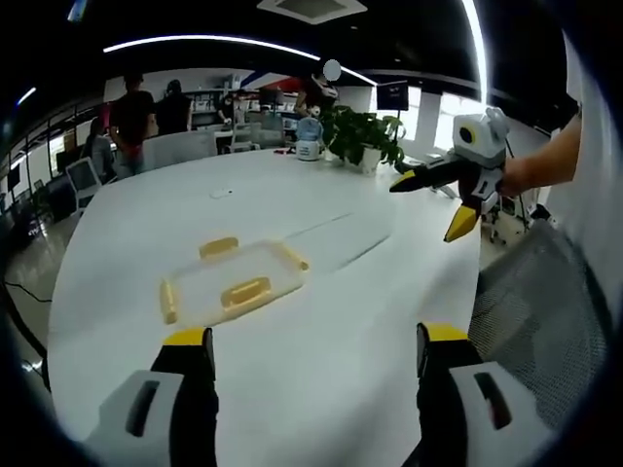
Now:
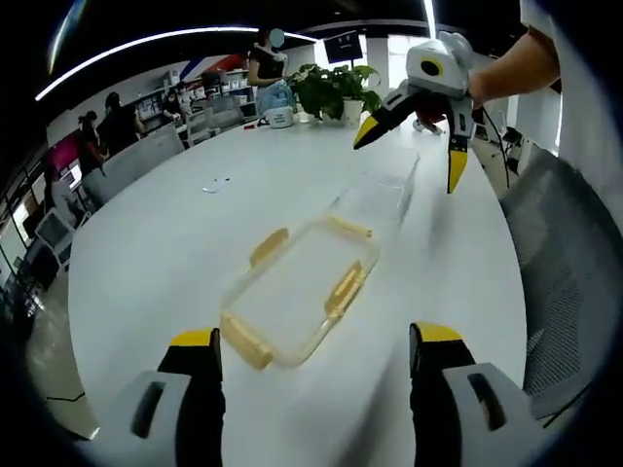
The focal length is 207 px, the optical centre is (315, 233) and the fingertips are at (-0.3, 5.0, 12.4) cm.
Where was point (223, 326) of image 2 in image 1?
[161, 287]
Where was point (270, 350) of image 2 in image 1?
[174, 311]
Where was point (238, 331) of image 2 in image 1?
[167, 293]
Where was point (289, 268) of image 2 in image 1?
[227, 269]
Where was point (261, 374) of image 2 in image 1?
[165, 326]
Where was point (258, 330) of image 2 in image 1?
[178, 299]
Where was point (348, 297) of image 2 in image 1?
[251, 304]
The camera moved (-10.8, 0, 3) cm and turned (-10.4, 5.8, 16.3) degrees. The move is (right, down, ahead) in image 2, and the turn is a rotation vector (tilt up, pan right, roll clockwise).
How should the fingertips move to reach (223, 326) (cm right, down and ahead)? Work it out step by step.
Same point in image 1: (161, 287)
Lens distortion: too large to triangulate
Estimated depth: about 17.2 cm
Right of the camera: about -9.0 cm
Down from the camera: about 9.1 cm
From the fingertips = (right, down, depth) - fingertips = (-9.0, 9.1, 17.2) - (-0.3, 5.0, 12.4) = (-8.7, 4.1, 4.8) cm
Would closing now pinch that exact spot? no
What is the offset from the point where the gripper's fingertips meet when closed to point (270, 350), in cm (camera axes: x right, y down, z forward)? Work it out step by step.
Same point in image 1: (174, 311)
Lens distortion: too large to triangulate
Estimated depth: about 14.9 cm
Right of the camera: about -3.8 cm
Down from the camera: about 9.8 cm
From the fingertips = (right, down, depth) - fingertips = (-3.8, 9.8, 14.9) - (-0.3, 5.0, 12.4) = (-3.5, 4.8, 2.5) cm
Would closing now pinch that exact spot? no
